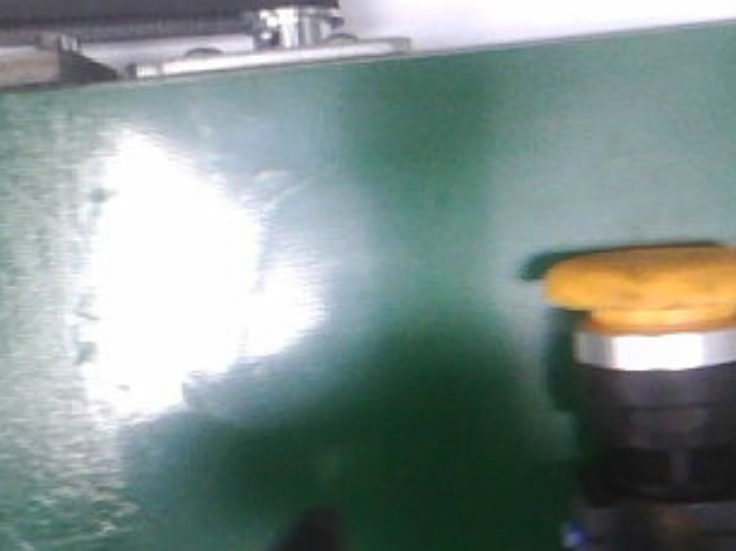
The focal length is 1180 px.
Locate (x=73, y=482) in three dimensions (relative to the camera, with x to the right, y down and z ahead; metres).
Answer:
(-0.051, 0.036, 0.211)

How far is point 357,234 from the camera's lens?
0.669ft

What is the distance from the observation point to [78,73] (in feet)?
0.691

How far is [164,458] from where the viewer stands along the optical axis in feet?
0.686

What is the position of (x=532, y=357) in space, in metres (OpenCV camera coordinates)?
(0.028, 0.014, 0.202)

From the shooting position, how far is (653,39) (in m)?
0.198

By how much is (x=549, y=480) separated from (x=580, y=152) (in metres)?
0.057

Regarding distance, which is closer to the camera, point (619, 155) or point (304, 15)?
point (619, 155)

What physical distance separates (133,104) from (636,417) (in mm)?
99

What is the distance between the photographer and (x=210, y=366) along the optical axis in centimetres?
20.7

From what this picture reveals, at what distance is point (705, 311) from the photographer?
0.616 feet

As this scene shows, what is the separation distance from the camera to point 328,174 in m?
0.204

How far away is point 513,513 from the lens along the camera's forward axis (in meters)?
0.204

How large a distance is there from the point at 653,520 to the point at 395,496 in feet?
0.304

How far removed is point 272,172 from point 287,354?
31 millimetres

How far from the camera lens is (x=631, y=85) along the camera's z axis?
0.651 feet

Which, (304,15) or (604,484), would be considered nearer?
(604,484)

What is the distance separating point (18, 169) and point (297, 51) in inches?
2.01

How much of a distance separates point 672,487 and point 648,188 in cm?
5.1

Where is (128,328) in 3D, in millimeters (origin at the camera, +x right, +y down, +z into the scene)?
(-41, 9, 208)
